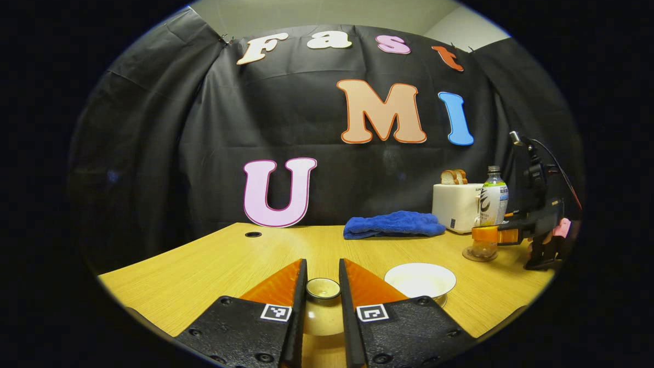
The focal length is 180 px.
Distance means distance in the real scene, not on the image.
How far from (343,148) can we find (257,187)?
1.354 feet

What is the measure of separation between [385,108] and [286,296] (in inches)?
30.61

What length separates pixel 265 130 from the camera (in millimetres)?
737

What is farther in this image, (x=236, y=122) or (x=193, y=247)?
(x=236, y=122)

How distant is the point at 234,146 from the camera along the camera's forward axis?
0.724 metres

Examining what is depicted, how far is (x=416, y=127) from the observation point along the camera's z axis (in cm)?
67.3

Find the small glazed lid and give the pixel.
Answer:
(323, 288)

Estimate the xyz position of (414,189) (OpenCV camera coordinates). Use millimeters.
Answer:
(389, 28, 714)

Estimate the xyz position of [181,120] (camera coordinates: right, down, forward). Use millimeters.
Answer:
(-699, -345, 571)

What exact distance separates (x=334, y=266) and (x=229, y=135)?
772 mm

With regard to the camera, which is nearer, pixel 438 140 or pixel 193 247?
pixel 193 247

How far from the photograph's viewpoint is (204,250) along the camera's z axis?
353mm

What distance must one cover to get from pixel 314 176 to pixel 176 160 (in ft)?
2.164

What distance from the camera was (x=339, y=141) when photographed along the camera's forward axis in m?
0.715

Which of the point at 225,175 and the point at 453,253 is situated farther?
the point at 225,175

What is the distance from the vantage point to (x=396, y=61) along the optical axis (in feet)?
2.134

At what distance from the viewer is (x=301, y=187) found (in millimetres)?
698

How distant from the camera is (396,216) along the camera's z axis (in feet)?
1.854
